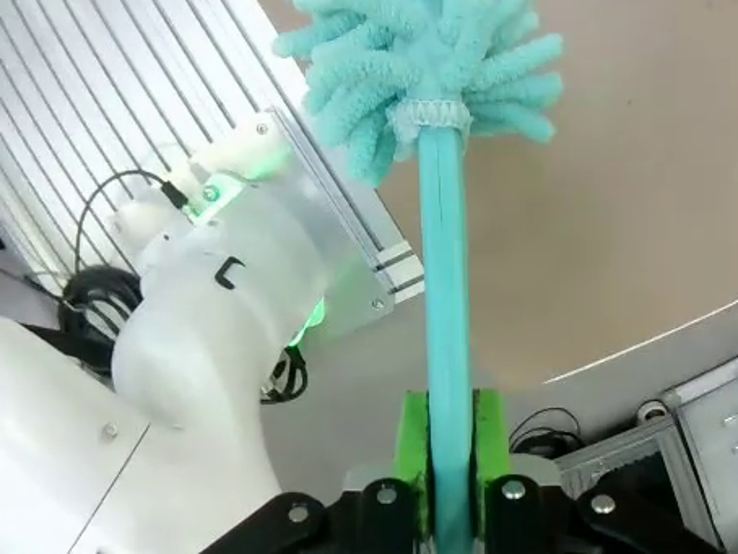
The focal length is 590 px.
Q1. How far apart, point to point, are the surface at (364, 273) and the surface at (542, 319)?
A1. 20.7 cm

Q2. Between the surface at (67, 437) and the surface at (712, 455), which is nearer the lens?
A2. the surface at (67, 437)

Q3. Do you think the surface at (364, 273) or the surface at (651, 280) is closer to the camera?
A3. the surface at (651, 280)

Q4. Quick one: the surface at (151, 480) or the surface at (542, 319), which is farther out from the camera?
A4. the surface at (542, 319)

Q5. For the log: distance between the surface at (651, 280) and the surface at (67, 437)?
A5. 40.4 cm

